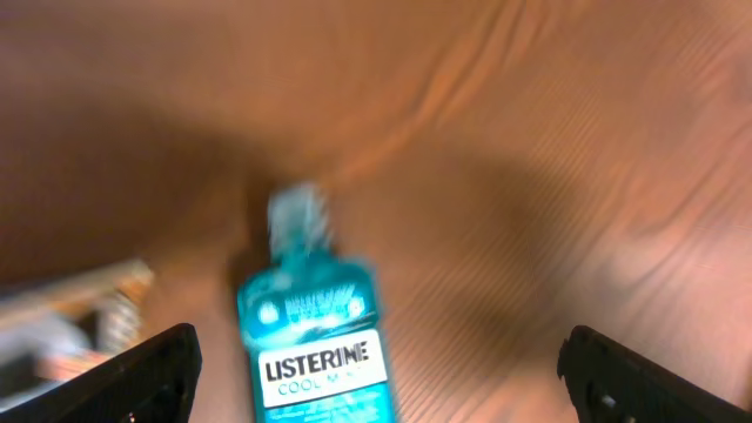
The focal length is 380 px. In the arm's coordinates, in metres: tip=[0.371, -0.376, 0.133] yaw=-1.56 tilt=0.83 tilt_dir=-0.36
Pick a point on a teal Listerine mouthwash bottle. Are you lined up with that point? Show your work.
Teal Listerine mouthwash bottle: at (309, 306)
Where the gripper would land if lowered vertically: (300, 339)
Error right in the image ≈ 0.003 m
Error up in the image ≈ 0.016 m
Image right, in the arm's axes = (cos(yaw), sin(yaw)) = (cos(-1.56), sin(-1.56)) = (0.011, -1.000)
Image up, in the arm's axes = (-sin(yaw), cos(yaw)) = (1.000, 0.011)
Move = error right × image right + error up × image up = 0.003 × (0.011, -1.000) + 0.016 × (1.000, 0.011) = (0.016, -0.003) m
Target = tip + move = (0.371, -0.376) + (0.016, -0.003) = (0.387, -0.379) m
Distance to move = √(0.016² + (-0.003)²) = 0.016 m
Lined up (within 0.02 m)? 0.016 < 0.02, so yes
